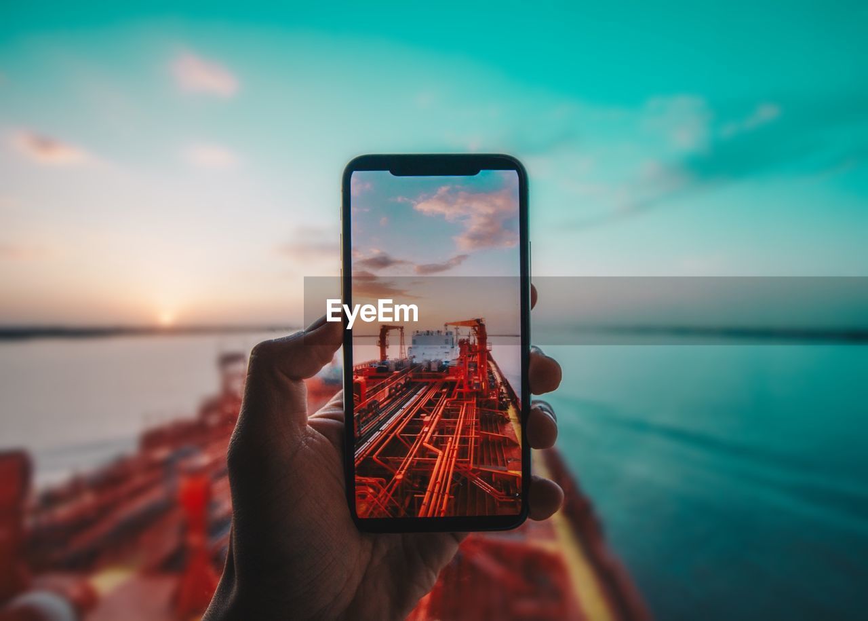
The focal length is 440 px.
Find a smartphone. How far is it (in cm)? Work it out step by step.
Location: (435, 342)
Endpoints: (435, 155), (437, 530)
Span in pixels = √((437 - 435)² + (530 - 155)²) = 375 px
Physical span ≈ 14.3 cm
Depth = focal length · physical span / span in pixels = 440 · 14.3 / 375 = 16.8 cm
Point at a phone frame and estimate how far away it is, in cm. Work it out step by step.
Location: (346, 250)
Endpoints: (434, 531), (437, 156)
Span in pixels = √((437 - 434)² + (531 - 156)²) = 375 px
Physical span ≈ 14.2 cm
Depth = focal length · physical span / span in pixels = 440 · 14.2 / 375 = 16.7 cm
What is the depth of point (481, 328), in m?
0.170
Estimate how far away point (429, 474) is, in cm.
17.0
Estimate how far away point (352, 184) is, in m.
0.168
